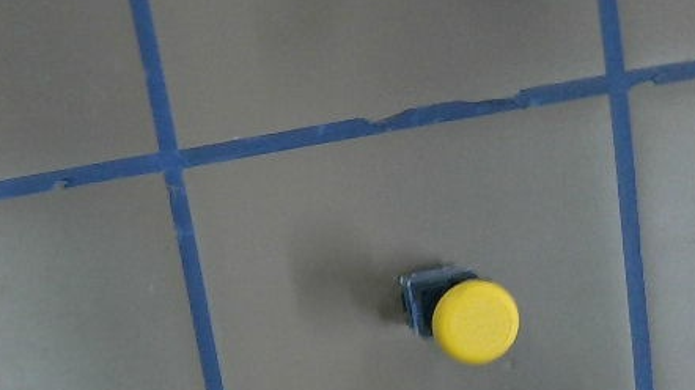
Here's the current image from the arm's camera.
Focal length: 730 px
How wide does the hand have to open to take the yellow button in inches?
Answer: 1.5 inches wide.
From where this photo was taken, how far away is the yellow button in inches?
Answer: 12.9 inches.
